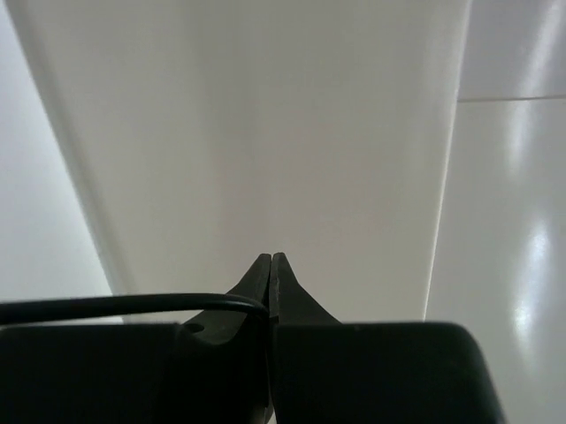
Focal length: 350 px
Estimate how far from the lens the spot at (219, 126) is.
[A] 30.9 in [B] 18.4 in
[B] 18.4 in
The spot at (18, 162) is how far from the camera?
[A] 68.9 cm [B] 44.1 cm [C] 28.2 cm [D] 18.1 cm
[B] 44.1 cm
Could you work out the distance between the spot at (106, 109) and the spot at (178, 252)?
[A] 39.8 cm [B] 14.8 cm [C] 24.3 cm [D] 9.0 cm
[C] 24.3 cm
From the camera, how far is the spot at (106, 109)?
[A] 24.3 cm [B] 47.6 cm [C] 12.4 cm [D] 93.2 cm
[B] 47.6 cm
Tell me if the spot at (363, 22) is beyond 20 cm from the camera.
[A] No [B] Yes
[B] Yes
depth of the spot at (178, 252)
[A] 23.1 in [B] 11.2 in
[A] 23.1 in
